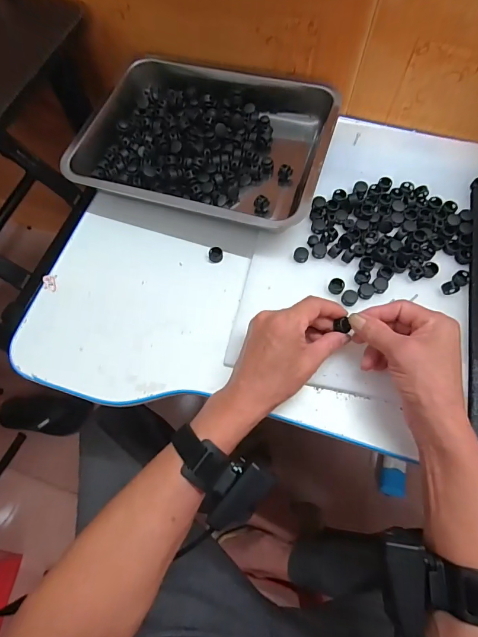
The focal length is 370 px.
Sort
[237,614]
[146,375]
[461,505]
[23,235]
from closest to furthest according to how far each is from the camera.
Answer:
[461,505]
[146,375]
[237,614]
[23,235]

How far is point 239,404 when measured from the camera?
0.336 meters

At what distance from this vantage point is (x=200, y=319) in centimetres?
42.7

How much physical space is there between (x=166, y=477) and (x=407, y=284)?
327 millimetres

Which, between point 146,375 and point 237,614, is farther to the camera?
point 237,614

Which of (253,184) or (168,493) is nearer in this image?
(168,493)

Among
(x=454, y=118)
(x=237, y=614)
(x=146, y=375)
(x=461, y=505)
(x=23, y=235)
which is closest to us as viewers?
(x=461, y=505)

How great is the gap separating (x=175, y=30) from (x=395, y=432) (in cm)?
58.3

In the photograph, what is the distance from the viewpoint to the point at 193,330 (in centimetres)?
42.3

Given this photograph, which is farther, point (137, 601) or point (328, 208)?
point (328, 208)

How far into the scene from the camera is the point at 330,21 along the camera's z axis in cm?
44.7

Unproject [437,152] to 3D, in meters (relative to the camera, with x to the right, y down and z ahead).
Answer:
(0.276, -0.231, 0.514)

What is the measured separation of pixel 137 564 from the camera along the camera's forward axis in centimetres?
29.0

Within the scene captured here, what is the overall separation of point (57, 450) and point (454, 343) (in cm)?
103.8

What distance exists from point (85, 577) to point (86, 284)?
300 mm

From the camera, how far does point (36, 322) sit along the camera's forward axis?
1.409ft

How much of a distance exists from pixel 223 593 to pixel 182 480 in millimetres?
252

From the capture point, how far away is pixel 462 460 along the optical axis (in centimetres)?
29.5

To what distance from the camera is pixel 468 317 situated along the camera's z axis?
0.409 meters

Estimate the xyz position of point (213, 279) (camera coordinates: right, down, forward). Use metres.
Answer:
(-0.031, -0.047, 0.447)

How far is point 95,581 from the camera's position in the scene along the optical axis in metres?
0.279

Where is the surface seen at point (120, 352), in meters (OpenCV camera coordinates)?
(-0.135, 0.039, 0.419)

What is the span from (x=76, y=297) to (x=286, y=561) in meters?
0.613
